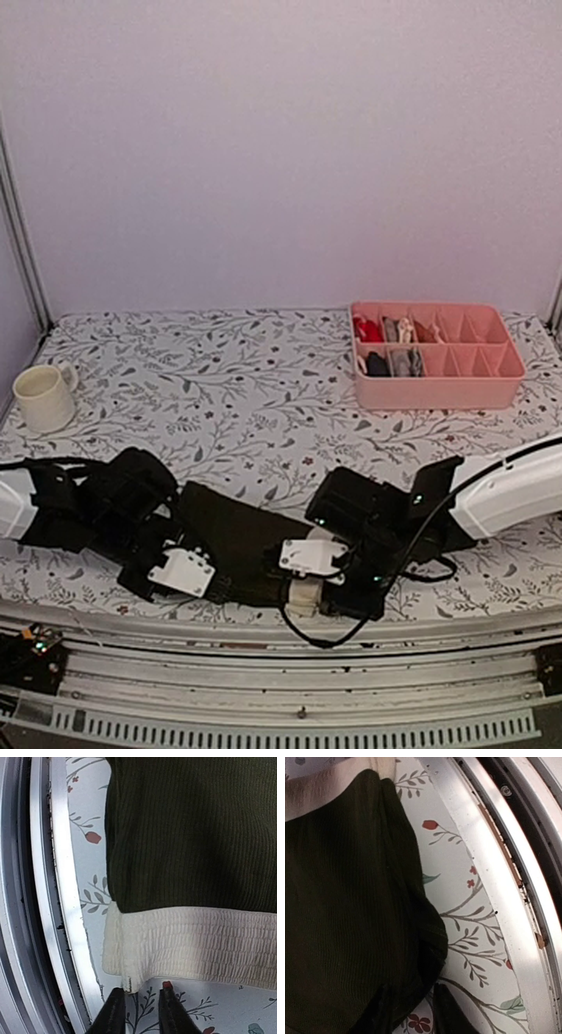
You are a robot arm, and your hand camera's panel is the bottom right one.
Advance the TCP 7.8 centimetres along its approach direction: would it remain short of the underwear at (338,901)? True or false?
false

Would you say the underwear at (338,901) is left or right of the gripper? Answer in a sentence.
With respect to the fingers, the underwear at (338,901) is located on the left.

